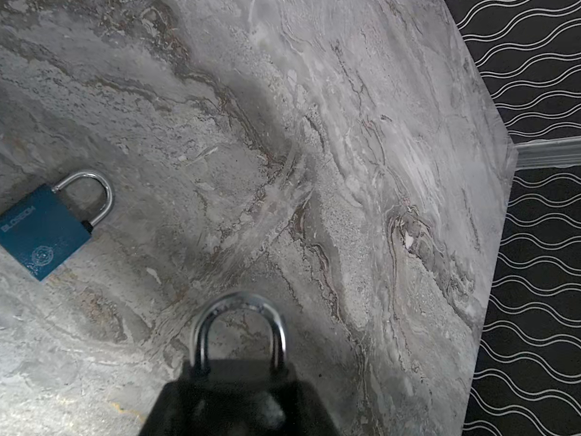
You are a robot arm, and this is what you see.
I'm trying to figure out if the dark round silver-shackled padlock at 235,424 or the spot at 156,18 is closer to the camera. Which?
dark round silver-shackled padlock at 235,424
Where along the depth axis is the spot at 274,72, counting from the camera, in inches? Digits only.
10.9
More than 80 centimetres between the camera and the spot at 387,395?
No.
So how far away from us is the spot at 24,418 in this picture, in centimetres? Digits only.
16.0
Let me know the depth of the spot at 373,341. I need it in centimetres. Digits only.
39.2
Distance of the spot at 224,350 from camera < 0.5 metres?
Yes.
